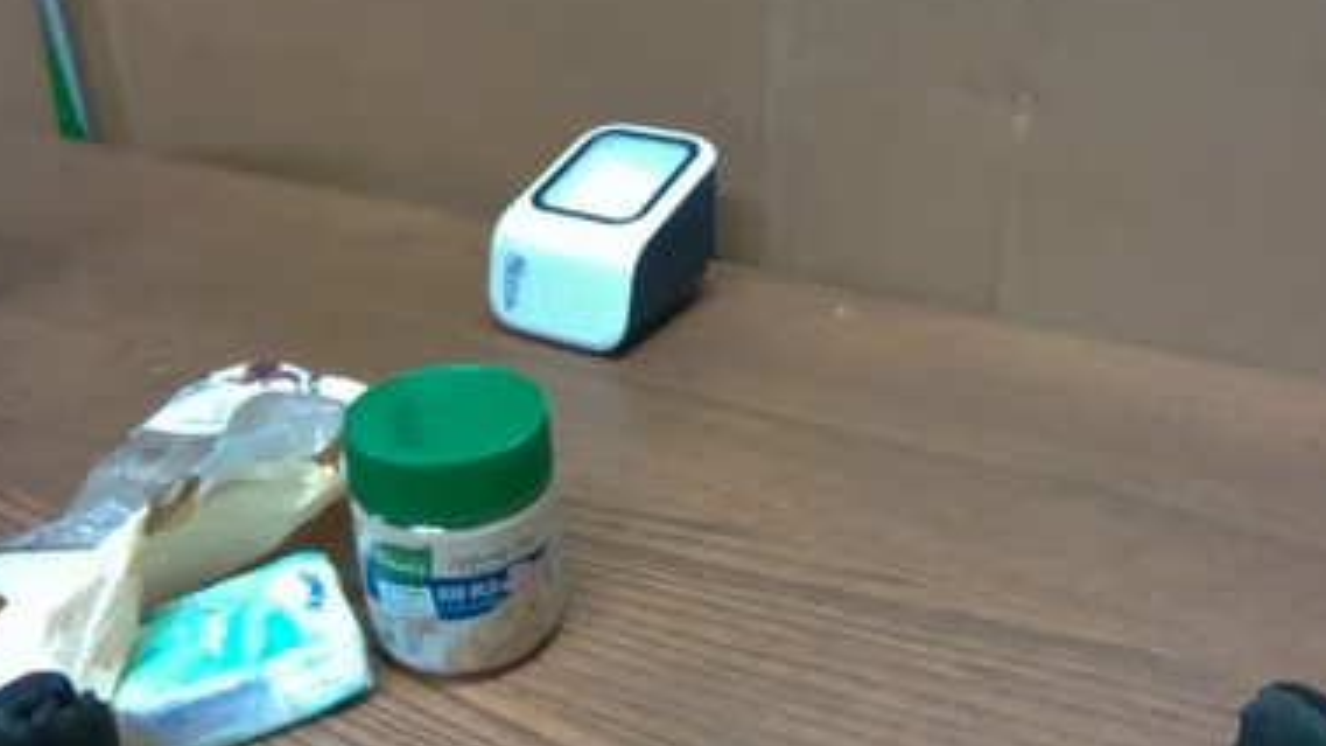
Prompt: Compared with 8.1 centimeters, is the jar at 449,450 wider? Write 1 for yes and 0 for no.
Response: 0

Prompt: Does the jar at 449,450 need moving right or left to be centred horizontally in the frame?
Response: Right.

